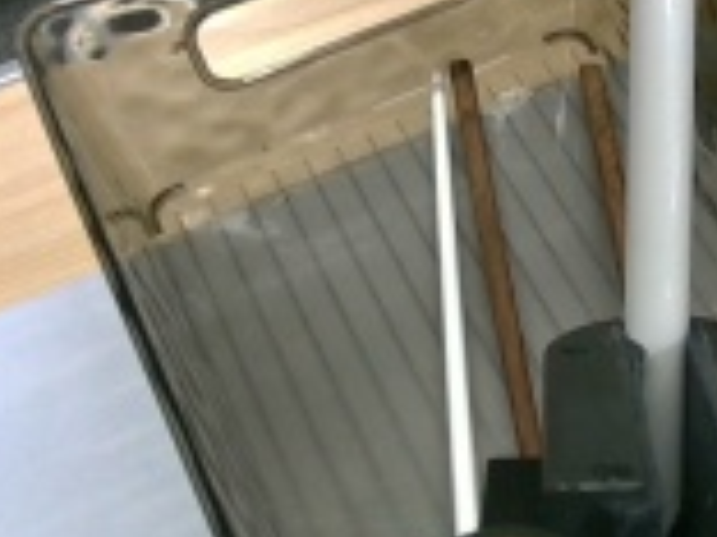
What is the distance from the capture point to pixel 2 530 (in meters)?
0.27

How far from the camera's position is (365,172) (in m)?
0.31

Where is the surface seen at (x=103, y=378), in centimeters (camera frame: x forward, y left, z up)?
(28.9, 6.7, -3.0)

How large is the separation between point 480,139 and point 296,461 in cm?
11.0

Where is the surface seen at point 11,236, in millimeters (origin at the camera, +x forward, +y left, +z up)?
(341, 105, 9)

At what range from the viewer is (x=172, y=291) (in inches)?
11.61

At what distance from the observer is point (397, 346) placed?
277 mm

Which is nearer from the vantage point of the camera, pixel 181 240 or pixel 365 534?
pixel 365 534

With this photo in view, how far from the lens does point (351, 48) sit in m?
0.30

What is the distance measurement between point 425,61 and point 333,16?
0.128 feet

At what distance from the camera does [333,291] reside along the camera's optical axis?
28.9 centimetres

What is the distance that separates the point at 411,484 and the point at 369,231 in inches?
3.07

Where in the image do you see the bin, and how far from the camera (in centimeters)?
[126, 20], 26.5 centimeters

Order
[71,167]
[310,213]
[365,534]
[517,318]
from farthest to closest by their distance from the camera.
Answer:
1. [310,213]
2. [517,318]
3. [365,534]
4. [71,167]

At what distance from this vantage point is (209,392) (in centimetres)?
27.9

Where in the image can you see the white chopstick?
[659, 61]

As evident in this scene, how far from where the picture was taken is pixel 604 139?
0.30m

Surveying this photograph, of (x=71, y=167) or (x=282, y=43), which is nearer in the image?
(x=71, y=167)

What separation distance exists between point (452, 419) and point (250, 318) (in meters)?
0.07
